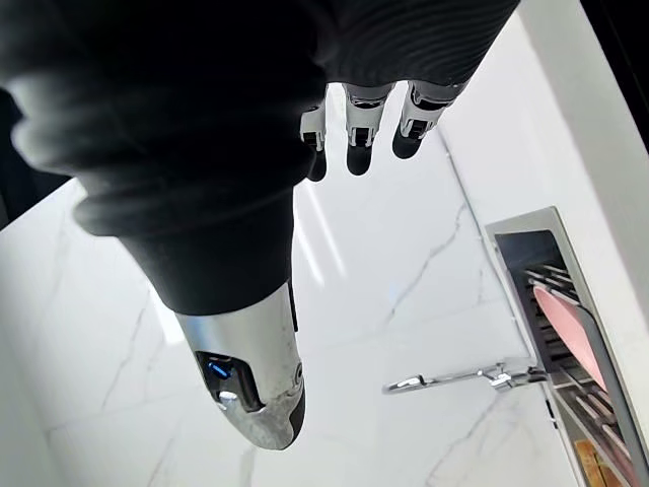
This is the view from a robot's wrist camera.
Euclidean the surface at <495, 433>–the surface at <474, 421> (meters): 0.05
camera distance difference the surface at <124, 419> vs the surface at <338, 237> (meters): 0.21
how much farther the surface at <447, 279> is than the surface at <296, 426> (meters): 0.65
